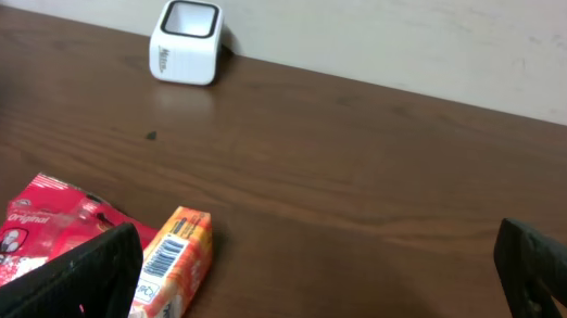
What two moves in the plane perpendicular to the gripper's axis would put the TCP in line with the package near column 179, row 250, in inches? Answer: 3.2 inches to the left, 3.4 inches down
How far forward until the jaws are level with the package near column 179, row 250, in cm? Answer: 9.0 centimeters
